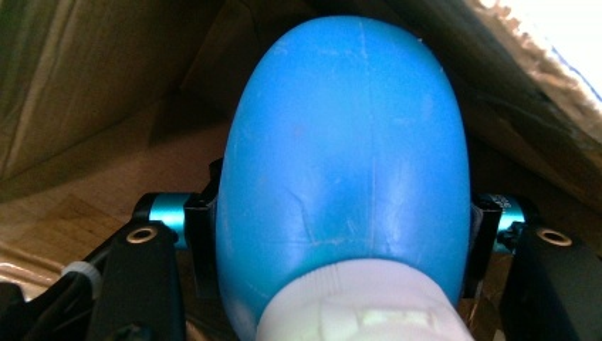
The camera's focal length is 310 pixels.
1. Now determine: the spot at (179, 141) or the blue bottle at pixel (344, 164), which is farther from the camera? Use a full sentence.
Checking the spot at (179, 141) against the blue bottle at pixel (344, 164), the farther from the camera turns out to be the spot at (179, 141).
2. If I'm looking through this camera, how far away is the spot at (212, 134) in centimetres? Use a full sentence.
The depth of the spot at (212, 134) is 17.8 cm.
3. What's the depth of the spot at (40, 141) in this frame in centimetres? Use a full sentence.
From where the picture was taken, the spot at (40, 141) is about 7.8 cm away.
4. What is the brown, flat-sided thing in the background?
A cardboard box
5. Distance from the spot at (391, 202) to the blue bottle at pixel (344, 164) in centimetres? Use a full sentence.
Measured point to point, the blue bottle at pixel (344, 164) and the spot at (391, 202) are 1.3 cm apart.
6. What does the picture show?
A blue bottle with a white top sits between the black fingers of a gripper, with brown cardboard around it.
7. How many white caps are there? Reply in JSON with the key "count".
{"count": 1}
